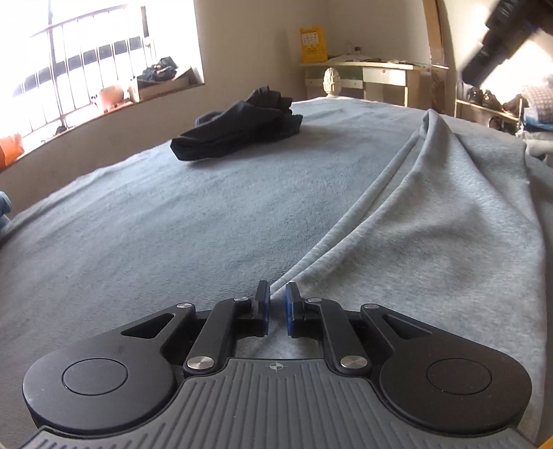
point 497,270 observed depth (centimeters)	15.0
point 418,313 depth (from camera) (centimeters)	14.0
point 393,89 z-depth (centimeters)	125.5
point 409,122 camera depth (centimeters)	55.4
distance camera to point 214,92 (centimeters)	127.2
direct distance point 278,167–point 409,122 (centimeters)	42.0
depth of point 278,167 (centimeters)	36.5
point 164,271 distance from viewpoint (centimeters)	20.8
